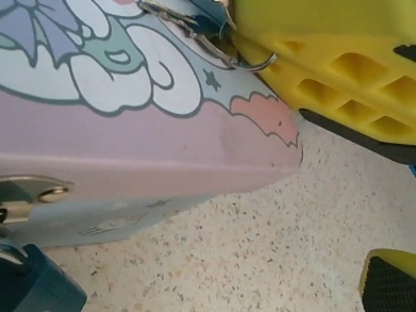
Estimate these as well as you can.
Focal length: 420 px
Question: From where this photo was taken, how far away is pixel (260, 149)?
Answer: Roughly 0.100 metres.

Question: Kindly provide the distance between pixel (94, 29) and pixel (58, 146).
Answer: Roughly 0.025 metres.

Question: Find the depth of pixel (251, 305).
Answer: Roughly 0.196 metres.

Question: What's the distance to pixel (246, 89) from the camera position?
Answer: Roughly 0.107 metres.

